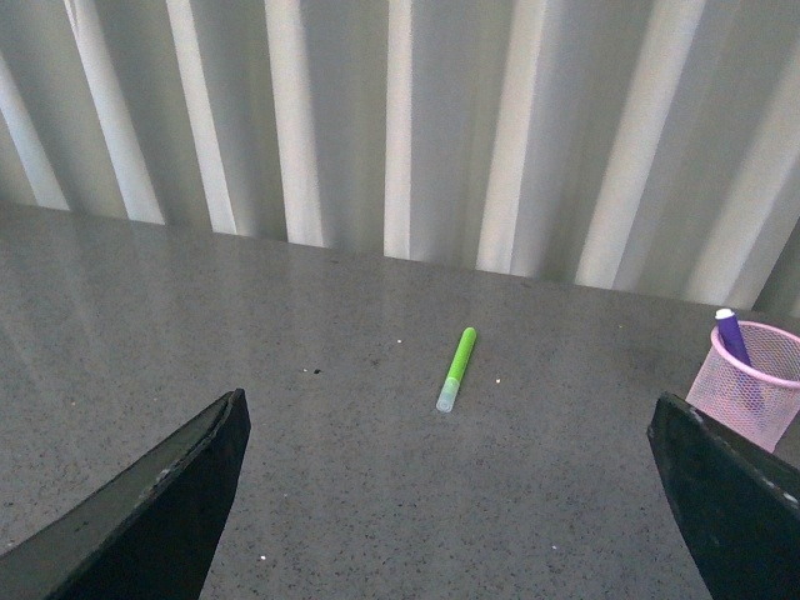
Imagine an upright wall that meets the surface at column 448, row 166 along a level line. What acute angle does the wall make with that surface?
about 2°

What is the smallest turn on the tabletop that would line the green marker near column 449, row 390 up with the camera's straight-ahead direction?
about 17°

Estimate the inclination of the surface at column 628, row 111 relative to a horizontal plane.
about 87°

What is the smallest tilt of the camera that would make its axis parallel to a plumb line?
about 59°

